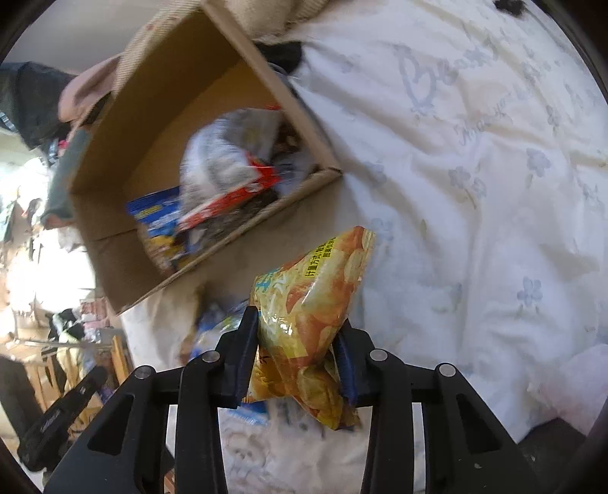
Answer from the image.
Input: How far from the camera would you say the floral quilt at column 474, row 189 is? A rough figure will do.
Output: 12cm
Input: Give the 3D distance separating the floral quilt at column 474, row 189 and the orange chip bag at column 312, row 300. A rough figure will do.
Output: 14cm
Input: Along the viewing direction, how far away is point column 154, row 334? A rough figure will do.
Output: 28cm
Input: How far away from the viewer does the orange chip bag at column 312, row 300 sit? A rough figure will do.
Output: 9cm
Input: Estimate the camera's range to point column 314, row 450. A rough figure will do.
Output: 16cm
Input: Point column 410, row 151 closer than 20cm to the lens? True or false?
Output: true
